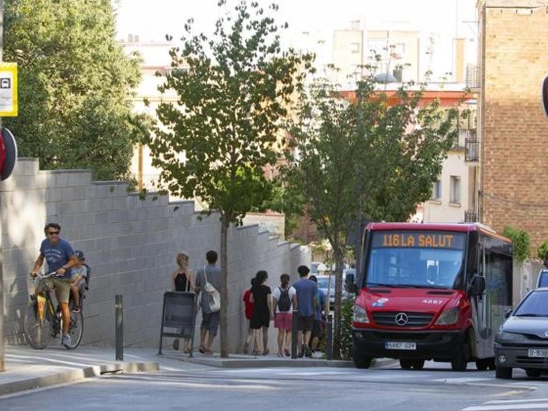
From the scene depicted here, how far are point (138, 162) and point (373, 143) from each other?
2853cm

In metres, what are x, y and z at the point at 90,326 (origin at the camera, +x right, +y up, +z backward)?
(-2.87, -1.89, -22.69)

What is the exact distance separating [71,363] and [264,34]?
26.1 feet

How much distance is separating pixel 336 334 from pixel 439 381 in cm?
945

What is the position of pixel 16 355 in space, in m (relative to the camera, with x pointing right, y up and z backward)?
(-3.29, -1.92, -18.52)

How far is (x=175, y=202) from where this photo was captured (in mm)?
27244

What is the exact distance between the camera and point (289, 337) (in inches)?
1199

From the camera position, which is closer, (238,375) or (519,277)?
(238,375)

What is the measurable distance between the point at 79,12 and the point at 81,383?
18.8 m

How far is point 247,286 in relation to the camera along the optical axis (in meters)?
32.5

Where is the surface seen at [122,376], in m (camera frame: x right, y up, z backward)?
(-1.87, -2.12, -17.88)

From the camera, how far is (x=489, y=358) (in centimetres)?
2609

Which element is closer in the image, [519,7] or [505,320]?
[505,320]

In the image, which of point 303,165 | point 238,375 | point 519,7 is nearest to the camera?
point 238,375

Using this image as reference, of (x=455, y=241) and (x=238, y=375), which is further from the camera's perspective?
(x=455, y=241)

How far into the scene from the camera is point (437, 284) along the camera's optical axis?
24.1 meters

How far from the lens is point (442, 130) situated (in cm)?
3486

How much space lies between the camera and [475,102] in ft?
242

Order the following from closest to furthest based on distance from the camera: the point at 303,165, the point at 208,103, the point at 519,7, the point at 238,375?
the point at 238,375 → the point at 208,103 → the point at 303,165 → the point at 519,7

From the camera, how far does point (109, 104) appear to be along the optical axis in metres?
34.2

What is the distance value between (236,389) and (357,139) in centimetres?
1457

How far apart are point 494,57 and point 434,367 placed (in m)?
30.8

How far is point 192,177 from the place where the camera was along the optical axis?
79.7ft
